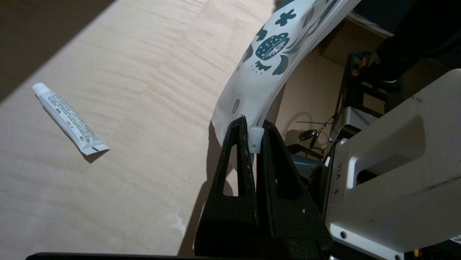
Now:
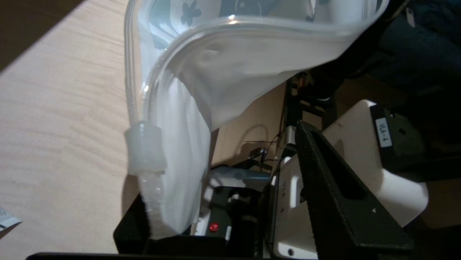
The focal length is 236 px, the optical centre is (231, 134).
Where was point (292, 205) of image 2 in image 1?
[349, 186]
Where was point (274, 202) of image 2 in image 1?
[326, 183]
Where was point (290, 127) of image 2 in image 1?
[349, 108]
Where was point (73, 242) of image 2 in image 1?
[151, 174]
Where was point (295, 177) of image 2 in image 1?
[354, 158]
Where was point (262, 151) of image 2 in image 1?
[314, 133]
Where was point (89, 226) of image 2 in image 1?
[165, 163]
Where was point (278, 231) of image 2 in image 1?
[330, 212]
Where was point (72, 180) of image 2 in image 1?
[150, 120]
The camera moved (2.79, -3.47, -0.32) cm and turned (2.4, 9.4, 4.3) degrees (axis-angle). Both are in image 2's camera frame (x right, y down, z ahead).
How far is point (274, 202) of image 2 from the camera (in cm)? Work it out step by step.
Same point in image 1: (326, 183)
Lens distortion: small
Corrected for the turn = (326, 183) rotated by (-2.4, -9.4, -4.3) degrees = (288, 185)
Shift in y = 185 - 202 = -17 px
Pixels from centre = 185 - 134 = 51 px
Depth = (focal length * move down - pixels from centre * move ahead) / shift = (236 * (-3.47) - 51 * (-0.32)) / (-17) = (-818.92 - (-16.32)) / (-17) = -802.6 / (-17) = 47.2 cm
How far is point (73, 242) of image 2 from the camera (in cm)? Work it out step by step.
Same point in image 1: (151, 174)
Lens distortion: small
Corrected for the turn = (151, 174) rotated by (-2.4, -9.4, -4.3) degrees = (108, 196)
Shift in y = 196 - 242 = -46 px
Pixels from centre = 196 - 134 = 62 px
Depth = (focal length * move down - pixels from centre * move ahead) / shift = (236 * (-3.47) - 62 * (-0.32)) / (-46) = (-818.92 - (-19.84)) / (-46) = -799.08 / (-46) = 17.4 cm
